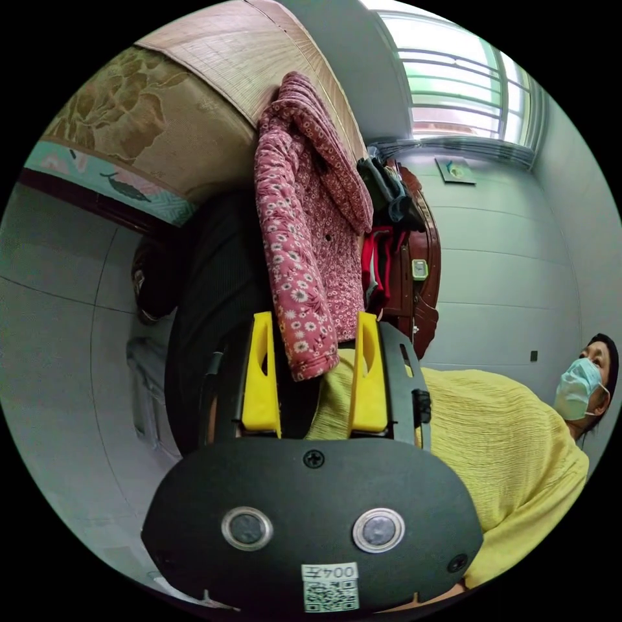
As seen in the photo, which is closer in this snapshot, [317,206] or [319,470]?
[319,470]

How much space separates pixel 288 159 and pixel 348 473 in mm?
366

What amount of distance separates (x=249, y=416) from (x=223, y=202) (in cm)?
31.1

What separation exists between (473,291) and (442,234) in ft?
2.262

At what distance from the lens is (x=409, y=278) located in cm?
146.6

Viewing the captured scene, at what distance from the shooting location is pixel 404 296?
144.1cm

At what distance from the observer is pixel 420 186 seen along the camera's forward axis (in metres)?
1.679

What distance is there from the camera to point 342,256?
1.804 ft

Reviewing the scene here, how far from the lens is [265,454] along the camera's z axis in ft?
0.153

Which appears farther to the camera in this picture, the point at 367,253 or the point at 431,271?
the point at 431,271

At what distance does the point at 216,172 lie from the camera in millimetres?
225

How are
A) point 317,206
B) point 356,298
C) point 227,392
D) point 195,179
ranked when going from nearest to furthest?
point 227,392 → point 195,179 → point 317,206 → point 356,298

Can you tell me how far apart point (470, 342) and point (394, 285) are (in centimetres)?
94.8

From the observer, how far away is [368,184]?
0.922 meters

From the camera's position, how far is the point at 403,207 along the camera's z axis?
1.015 meters

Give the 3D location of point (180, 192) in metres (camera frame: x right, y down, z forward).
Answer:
(-0.243, -0.230, 0.234)

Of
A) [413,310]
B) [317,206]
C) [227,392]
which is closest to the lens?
[227,392]

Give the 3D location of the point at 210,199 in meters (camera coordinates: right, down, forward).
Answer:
(-0.195, -0.225, 0.273)

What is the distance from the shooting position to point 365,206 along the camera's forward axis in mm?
470

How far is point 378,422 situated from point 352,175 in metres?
0.501

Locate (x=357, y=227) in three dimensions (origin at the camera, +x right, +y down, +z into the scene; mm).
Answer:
(144, -294, 550)

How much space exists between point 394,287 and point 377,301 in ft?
1.773

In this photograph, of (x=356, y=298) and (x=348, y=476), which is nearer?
(x=348, y=476)
